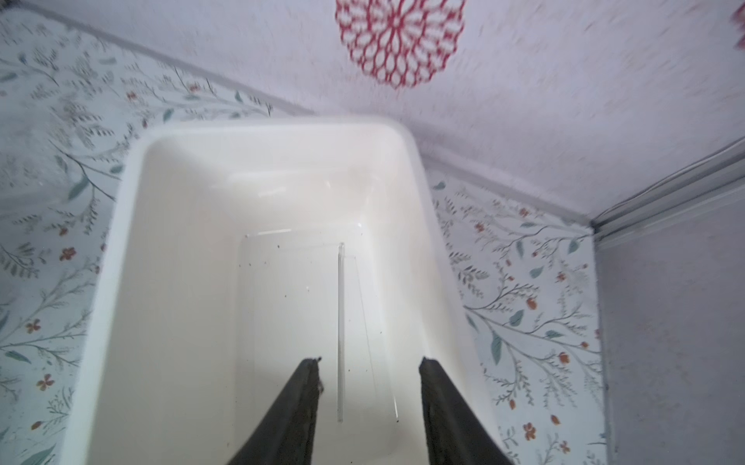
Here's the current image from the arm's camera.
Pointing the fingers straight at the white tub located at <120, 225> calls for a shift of 6.6 inches left and 0.3 inches up.
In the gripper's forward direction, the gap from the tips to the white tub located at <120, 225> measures 3.9 inches.
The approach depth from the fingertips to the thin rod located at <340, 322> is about 7.4 inches.
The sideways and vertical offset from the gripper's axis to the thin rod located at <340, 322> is 1.4 inches left and 6.6 inches down.
